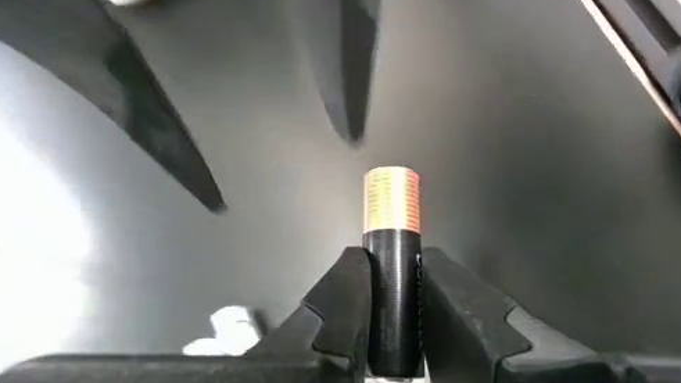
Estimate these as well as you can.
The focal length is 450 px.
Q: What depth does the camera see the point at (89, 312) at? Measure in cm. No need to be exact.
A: 24 cm or so.
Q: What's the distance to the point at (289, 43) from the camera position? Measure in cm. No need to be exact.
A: Roughly 24 cm.
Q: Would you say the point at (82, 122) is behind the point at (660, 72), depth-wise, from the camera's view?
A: yes
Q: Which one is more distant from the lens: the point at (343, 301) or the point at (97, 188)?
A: That would be the point at (97, 188).
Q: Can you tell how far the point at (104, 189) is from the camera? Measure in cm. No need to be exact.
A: The camera is 27 cm from the point at (104, 189).
